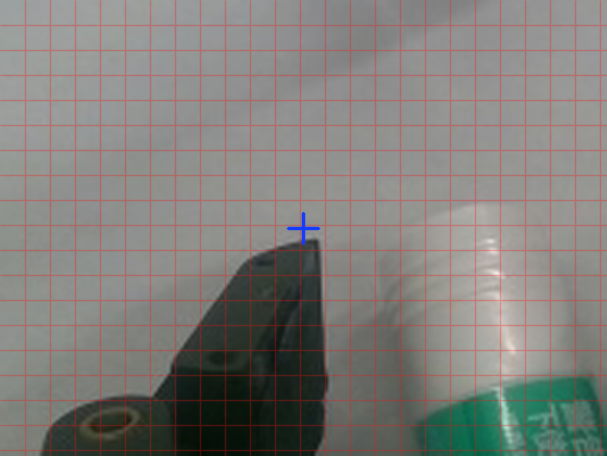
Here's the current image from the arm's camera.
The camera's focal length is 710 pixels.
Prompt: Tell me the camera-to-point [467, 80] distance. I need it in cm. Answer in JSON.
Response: {"value_cm": 13.9}

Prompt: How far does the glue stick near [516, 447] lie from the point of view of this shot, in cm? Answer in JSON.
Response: {"value_cm": 8.1}

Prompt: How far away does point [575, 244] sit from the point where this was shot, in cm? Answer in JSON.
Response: {"value_cm": 11.9}

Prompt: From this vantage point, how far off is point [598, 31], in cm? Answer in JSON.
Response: {"value_cm": 14.4}

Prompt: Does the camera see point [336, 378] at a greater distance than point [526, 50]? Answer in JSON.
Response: {"value": false}

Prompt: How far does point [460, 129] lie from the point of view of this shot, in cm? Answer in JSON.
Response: {"value_cm": 13.3}

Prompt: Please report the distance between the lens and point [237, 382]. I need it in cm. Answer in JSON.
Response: {"value_cm": 6.6}

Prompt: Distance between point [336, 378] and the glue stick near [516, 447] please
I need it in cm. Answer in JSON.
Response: {"value_cm": 3.6}

